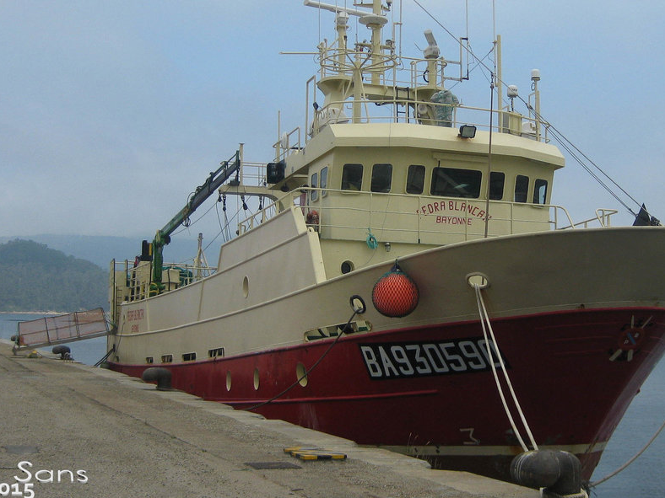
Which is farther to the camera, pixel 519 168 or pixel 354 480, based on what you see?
pixel 519 168

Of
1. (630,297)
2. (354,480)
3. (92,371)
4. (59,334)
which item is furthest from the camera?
(59,334)

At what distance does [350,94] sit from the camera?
1534cm

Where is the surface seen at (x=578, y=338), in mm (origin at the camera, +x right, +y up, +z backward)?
(2616, -955, -8886)

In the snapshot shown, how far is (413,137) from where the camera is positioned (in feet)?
40.0

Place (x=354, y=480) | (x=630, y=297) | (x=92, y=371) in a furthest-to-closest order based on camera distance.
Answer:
(x=92, y=371) > (x=630, y=297) > (x=354, y=480)

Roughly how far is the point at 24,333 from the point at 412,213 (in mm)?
19336

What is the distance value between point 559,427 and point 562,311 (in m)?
1.57

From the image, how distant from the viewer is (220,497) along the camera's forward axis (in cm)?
651

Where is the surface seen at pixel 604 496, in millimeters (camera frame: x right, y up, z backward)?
(4717, -4312, -14478)

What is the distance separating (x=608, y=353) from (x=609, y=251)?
126cm

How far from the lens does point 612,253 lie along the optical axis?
332 inches

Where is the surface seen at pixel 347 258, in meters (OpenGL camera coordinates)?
(0.21, -0.13, -12.05)

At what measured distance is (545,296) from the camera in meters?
8.83

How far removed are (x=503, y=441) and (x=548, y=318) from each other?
65.9 inches

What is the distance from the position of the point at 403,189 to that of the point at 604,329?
443cm

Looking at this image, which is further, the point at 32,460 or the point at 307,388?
the point at 307,388

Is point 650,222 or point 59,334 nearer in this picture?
point 650,222

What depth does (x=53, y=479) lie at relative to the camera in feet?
22.9

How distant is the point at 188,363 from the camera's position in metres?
17.1

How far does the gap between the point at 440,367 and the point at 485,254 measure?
1.50m

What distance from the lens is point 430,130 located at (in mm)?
12485

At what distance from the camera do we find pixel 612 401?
951cm
